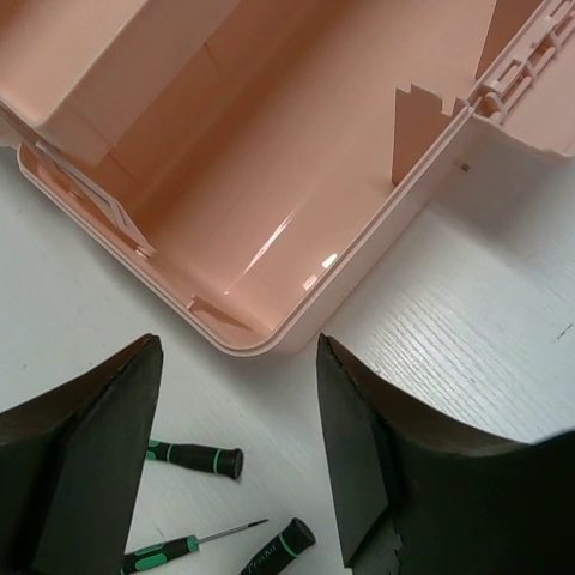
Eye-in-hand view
If you ran np.flipud on the photo, which side would the screwdriver near (155, 556) appear on, right or left?
left
Which direction, left or right, in the camera's frame, would you tell someone to slide the screwdriver near (155, 556) so it sits level with the gripper side to side?
right
